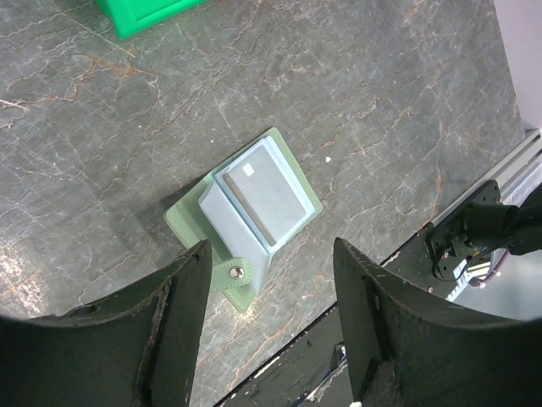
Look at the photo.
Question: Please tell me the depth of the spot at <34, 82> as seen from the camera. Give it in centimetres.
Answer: 23.7 centimetres.

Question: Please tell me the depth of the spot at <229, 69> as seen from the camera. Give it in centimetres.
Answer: 31.4 centimetres.

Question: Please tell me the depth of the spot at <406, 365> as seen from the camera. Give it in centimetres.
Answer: 6.7 centimetres.

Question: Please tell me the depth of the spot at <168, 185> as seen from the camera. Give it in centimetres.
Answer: 28.5 centimetres.

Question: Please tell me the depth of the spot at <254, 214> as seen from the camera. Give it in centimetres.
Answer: 31.5 centimetres.

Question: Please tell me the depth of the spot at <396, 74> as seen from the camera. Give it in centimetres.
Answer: 43.5 centimetres.

